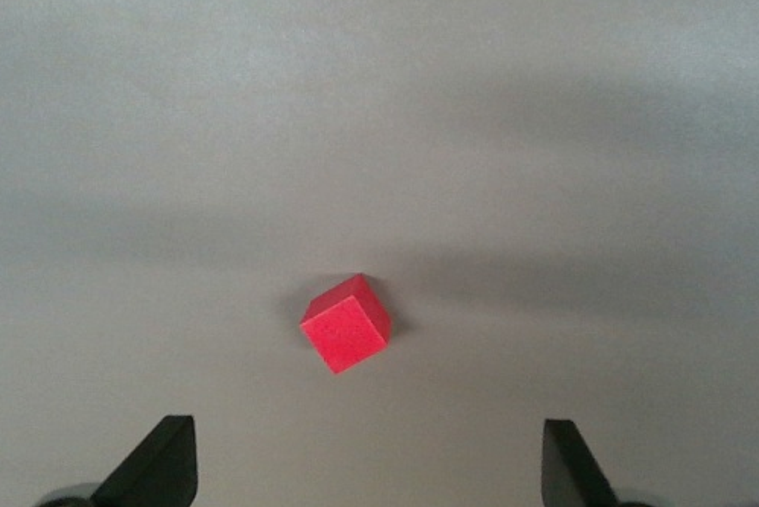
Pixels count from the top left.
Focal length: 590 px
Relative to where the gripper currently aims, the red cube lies 0.8 inches to the left and 0.2 inches up.
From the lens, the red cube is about 12.0 inches away.
